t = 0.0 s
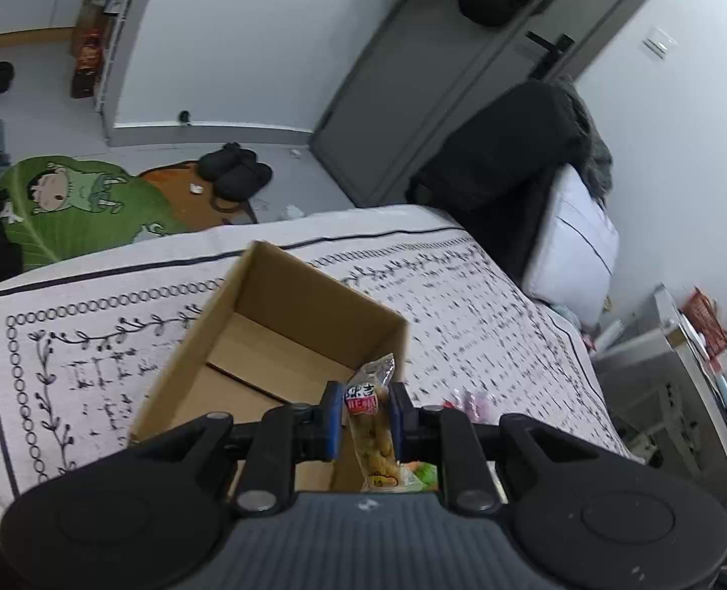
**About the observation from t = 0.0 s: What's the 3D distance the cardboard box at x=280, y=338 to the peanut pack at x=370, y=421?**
24.5 cm or so.

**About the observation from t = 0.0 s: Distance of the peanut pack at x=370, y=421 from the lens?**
I'd estimate 12.9 cm.

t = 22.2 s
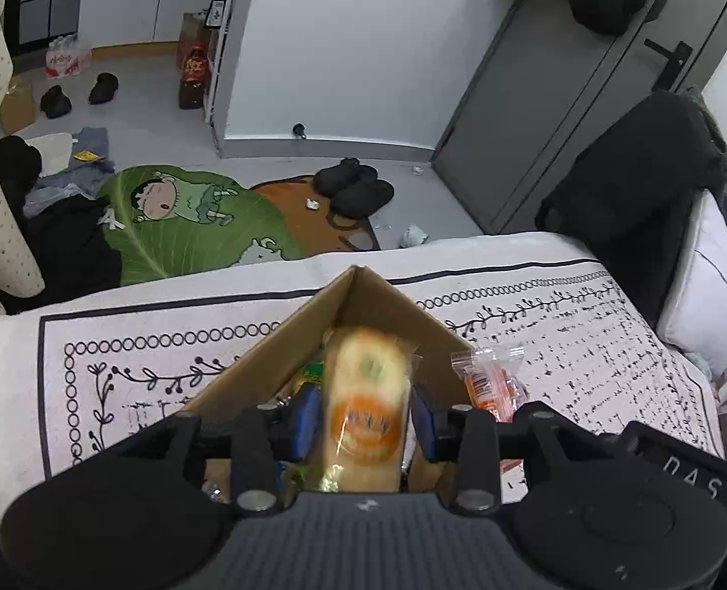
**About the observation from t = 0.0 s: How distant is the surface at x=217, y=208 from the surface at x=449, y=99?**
approx 86.5 cm

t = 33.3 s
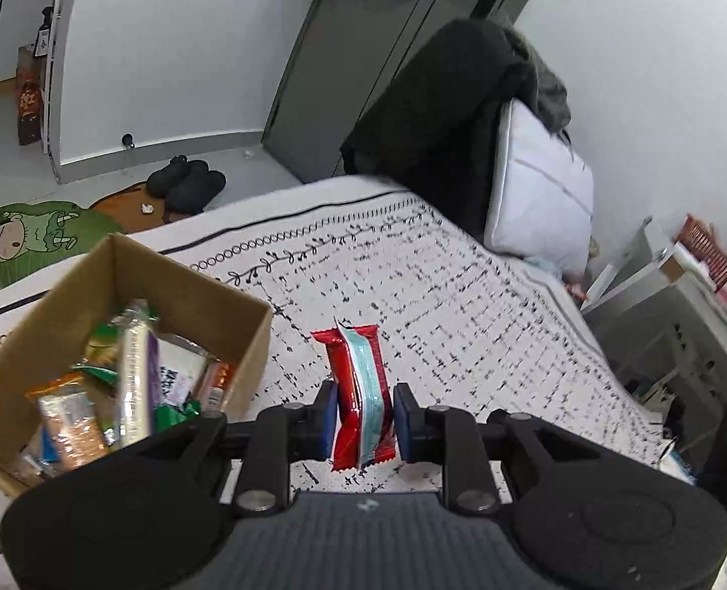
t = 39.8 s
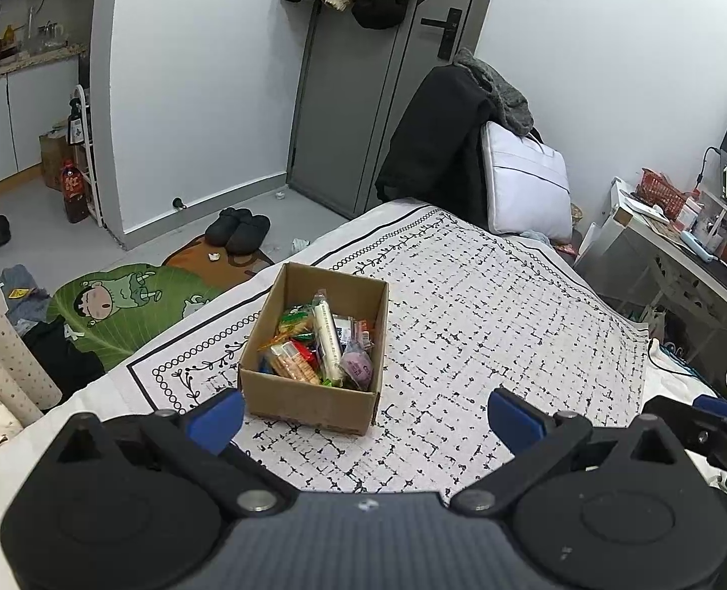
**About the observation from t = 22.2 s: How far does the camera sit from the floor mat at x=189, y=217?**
I'd estimate 93.8 cm.

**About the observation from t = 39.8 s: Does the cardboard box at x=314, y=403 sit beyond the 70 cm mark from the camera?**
No.

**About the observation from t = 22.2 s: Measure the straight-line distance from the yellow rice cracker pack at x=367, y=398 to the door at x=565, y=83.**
Roughly 129.3 cm.

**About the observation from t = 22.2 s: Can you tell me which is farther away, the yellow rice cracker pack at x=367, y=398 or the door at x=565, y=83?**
It would be the door.

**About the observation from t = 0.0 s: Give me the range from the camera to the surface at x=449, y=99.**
115.9 cm, roughly.

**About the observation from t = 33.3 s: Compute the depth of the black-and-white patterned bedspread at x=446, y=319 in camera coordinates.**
Roughly 45.4 cm.

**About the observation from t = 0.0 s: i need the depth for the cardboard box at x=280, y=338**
Estimated at 35.9 cm.

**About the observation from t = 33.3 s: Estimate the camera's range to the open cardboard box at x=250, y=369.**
Around 23.6 cm.

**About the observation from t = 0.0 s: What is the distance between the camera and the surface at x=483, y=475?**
The depth is 6.7 cm.

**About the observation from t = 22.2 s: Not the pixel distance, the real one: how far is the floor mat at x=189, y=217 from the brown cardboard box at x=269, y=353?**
About 88.0 cm apart.

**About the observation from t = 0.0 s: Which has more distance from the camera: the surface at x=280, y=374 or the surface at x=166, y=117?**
The surface at x=166, y=117 is further.

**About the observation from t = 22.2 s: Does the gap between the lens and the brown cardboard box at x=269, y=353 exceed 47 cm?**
No.

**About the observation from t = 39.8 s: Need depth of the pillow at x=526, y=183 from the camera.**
The pillow at x=526, y=183 sits about 85.9 cm away.

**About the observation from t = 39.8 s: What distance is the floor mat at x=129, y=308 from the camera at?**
Around 104.4 cm.

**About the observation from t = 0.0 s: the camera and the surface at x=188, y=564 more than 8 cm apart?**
No.

